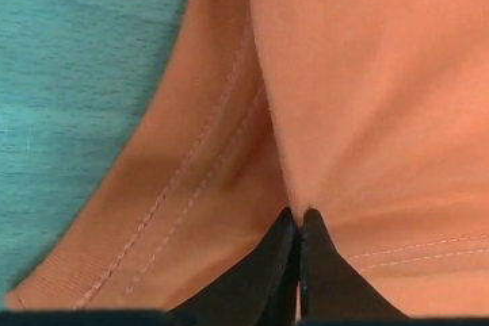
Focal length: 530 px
Right now, the orange cloth at 478,18 is 8.6 cm from the gripper tips.
